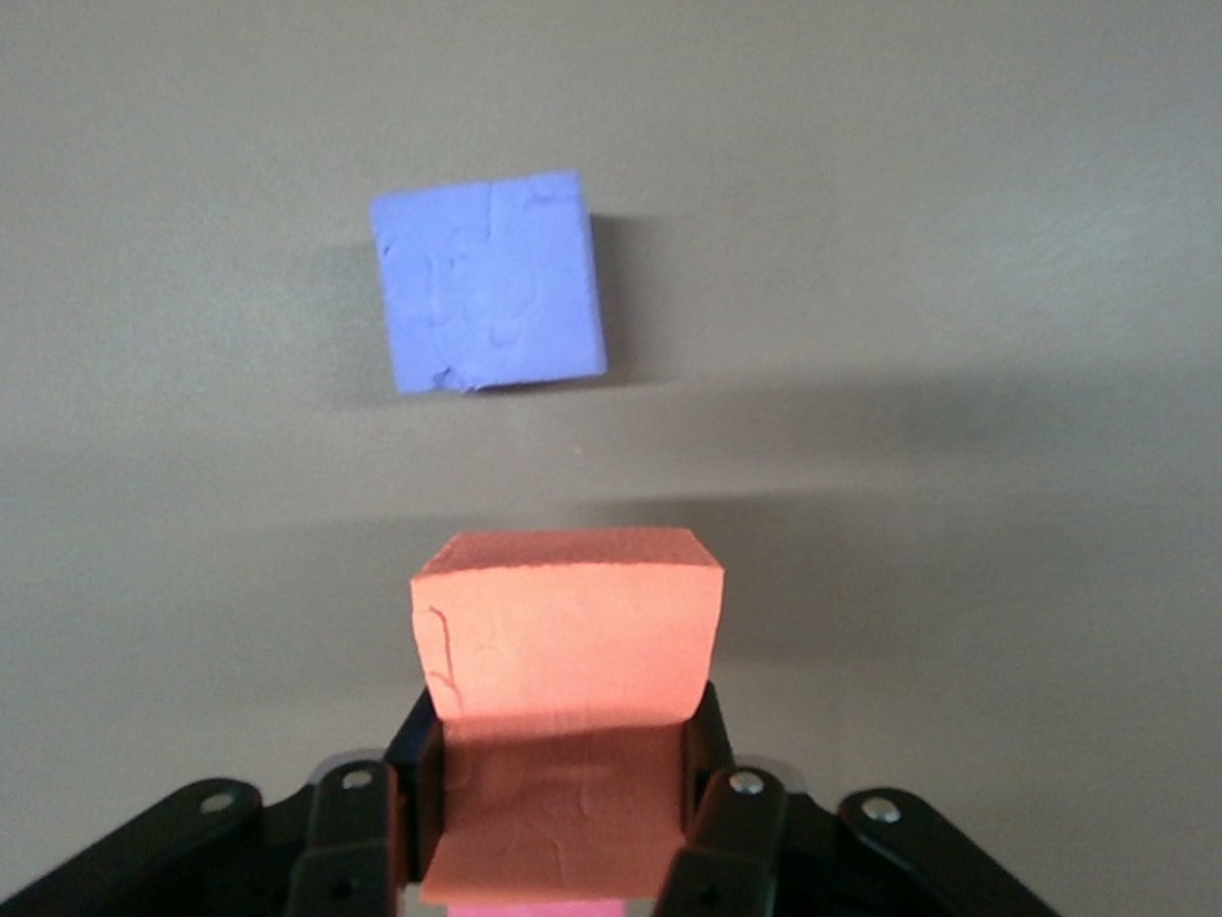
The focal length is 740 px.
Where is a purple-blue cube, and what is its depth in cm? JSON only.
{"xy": [489, 291], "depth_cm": 21.7}
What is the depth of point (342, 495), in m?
0.289
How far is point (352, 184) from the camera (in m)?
0.271
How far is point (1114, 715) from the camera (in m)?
0.293
